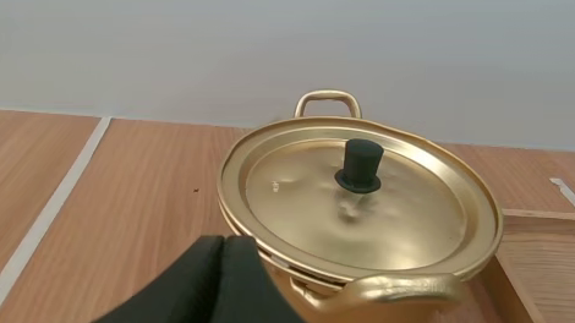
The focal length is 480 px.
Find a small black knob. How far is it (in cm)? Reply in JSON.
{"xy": [357, 176], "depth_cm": 27.6}
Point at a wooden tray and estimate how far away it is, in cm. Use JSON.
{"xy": [571, 280], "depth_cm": 32.5}
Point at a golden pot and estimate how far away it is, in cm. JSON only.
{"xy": [371, 224], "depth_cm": 25.5}
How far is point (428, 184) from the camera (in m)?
0.303
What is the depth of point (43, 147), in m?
0.427
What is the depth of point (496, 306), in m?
0.308
